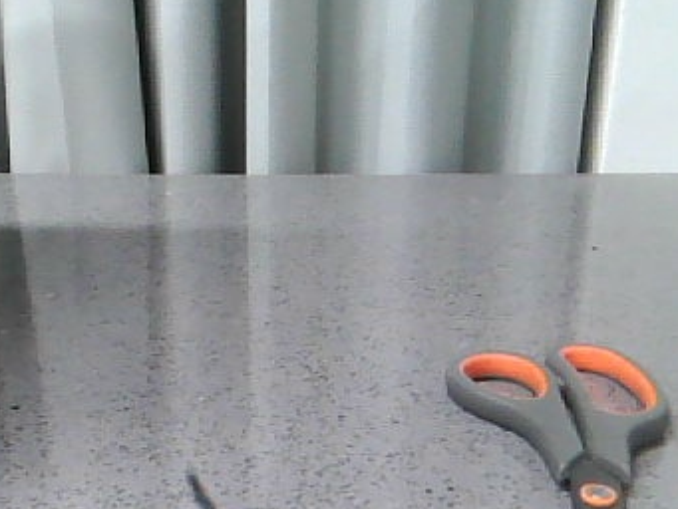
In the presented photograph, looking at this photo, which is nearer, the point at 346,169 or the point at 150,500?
the point at 150,500

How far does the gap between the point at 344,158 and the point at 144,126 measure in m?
0.158

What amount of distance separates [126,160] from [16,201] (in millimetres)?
113

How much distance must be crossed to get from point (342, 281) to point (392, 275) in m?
0.029

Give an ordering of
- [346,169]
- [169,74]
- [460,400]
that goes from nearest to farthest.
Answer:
[460,400], [169,74], [346,169]

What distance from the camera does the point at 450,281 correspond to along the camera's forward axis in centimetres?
51.9

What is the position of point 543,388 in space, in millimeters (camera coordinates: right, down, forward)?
(77, 51, 377)

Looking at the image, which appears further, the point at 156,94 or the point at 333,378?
the point at 156,94

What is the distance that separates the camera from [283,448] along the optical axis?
13.49 inches

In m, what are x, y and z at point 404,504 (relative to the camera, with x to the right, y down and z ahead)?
(0.021, 0.080, 0.311)

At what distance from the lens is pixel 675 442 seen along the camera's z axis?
35.7cm

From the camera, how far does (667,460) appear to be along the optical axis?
34.4 cm

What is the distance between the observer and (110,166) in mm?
744

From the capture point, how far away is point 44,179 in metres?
0.721

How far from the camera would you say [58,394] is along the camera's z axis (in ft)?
1.233

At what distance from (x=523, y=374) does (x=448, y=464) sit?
0.231ft

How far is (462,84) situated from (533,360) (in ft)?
1.294

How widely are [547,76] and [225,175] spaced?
0.244m

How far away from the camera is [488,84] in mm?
761

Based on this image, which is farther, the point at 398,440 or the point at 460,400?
the point at 460,400

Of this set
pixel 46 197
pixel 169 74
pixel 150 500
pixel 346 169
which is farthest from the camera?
pixel 346 169

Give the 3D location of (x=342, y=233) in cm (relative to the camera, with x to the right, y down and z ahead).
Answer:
(0.2, -1.3, 60.0)

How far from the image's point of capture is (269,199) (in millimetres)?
674
